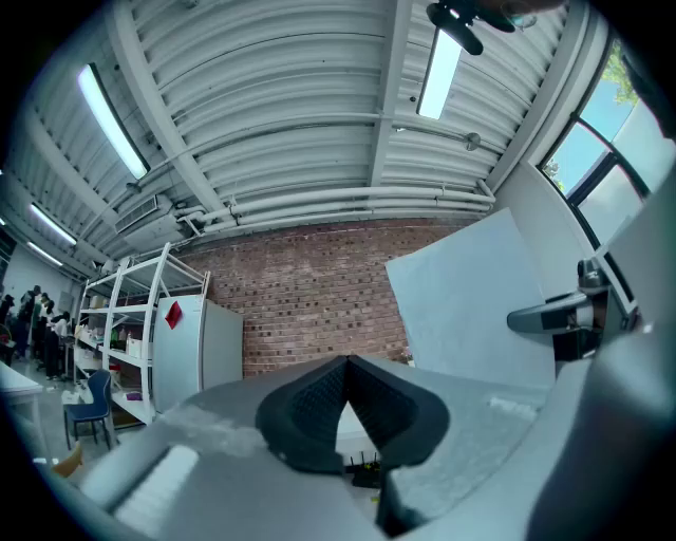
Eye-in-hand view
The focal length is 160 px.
> distance camera the surface at <352, 297>
Report lengths in metres.
I'd say 1.47 m.
> Looking at this photo, what's the depth of the surface at <231, 149>, in metres?
Approximately 1.17 m.
> What's the distance from my viewpoint to the surface at <466, 187>, in metres?
Estimated at 1.86 m.
> Compute the depth of the surface at <388, 294> in camera coordinates. Report lengths in metres.
I'd estimate 1.48 m.
> Give me the range from the camera to the surface at <228, 232>. Report lengths in metres.
Roughly 1.82 m.
> What's the as-the-crow-flies distance from the surface at <352, 297> to the surface at <466, 187>, in metres?
About 2.37 m apart.
